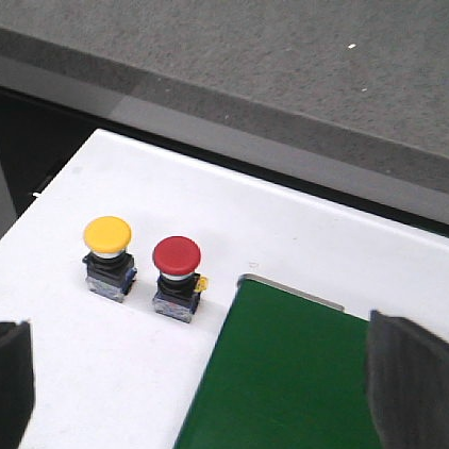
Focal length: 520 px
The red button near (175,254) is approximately 3.6 cm in width.
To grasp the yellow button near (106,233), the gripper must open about 3.7 cm.
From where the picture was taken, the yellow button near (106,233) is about 41.6 cm away.
